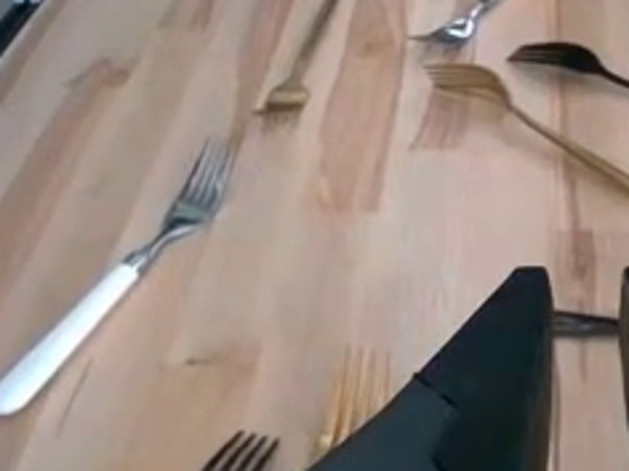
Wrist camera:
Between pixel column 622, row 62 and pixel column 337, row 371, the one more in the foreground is pixel column 337, row 371.
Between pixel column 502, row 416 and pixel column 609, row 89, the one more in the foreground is pixel column 502, row 416.
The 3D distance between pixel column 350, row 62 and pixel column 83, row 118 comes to 17cm.
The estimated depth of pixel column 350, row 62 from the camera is 57cm.
